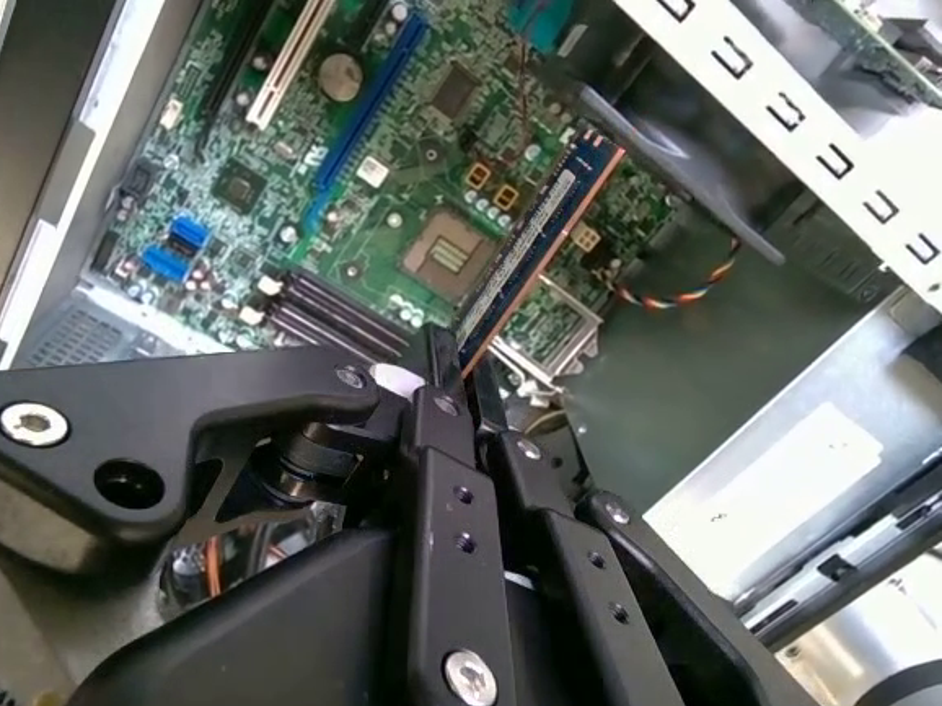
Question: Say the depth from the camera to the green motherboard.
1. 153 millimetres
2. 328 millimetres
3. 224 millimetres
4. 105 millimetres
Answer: 2. 328 millimetres

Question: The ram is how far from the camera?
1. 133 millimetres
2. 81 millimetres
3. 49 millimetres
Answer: 1. 133 millimetres

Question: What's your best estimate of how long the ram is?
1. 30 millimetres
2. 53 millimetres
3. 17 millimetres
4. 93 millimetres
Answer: 2. 53 millimetres

